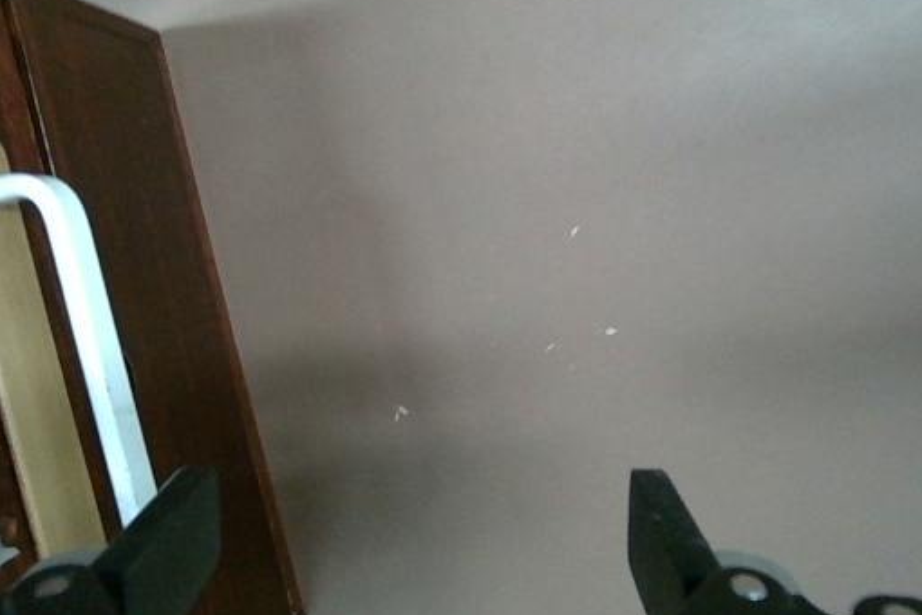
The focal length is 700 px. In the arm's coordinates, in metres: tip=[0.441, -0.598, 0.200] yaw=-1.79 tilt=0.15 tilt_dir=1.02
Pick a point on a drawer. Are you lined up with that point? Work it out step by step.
Drawer: pixel (9, 342)
Spot straight below the gripper: (503, 341)
Gap right in the picture: about -0.154 m
Gap up in the picture: about 0.028 m
Picture right, in the arm's axes = (cos(yaw), sin(yaw)) = (cos(-1.79), sin(-1.79)) = (-0.217, -0.976)
Picture up, in the arm's axes = (-sin(yaw), cos(yaw)) = (0.976, -0.217)
Move = gap right * picture right + gap up * picture up = -0.154 * (-0.217, -0.976) + 0.028 * (0.976, -0.217) = (0.061, 0.144) m
New position = tip + move = (0.441, -0.598) + (0.061, 0.144) = (0.502, -0.454) m
Length of the move = sqrt(0.061^2 + 0.144^2) = 0.156 m
Lined up (within 0.02 m)? 0.156 >= 0.02, so no
